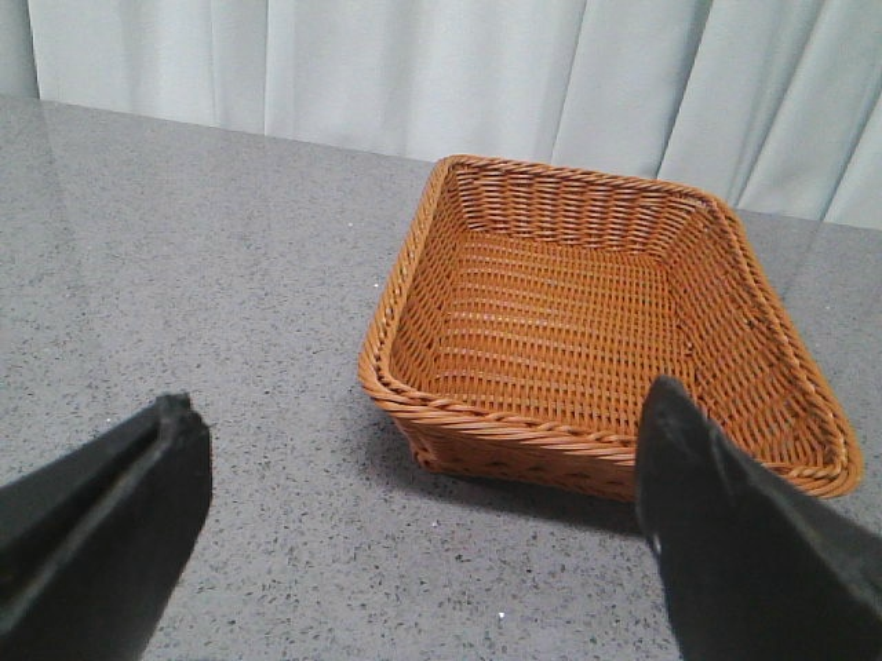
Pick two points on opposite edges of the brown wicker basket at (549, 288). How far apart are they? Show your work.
Physical span ≈ 24.2 cm
Edge pixels: (380, 303), (815, 364)
Apparent span = √((815 − 380)² + (364 − 303)²) = 439 px
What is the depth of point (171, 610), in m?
0.282
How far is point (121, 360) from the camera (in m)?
0.409
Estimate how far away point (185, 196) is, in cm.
60.6
